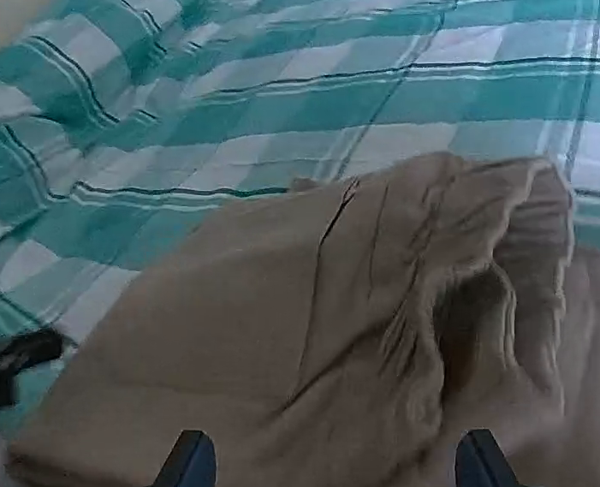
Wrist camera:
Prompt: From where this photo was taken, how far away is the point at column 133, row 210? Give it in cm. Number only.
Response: 49.7

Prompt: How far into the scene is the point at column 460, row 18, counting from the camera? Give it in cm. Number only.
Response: 51.5

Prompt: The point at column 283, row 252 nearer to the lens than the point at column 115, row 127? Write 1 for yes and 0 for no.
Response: 1

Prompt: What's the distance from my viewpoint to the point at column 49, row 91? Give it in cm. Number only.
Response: 70.3

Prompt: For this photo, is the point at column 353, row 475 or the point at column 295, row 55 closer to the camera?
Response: point at column 353, row 475

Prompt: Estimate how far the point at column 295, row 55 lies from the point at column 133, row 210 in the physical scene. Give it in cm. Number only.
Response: 27.1

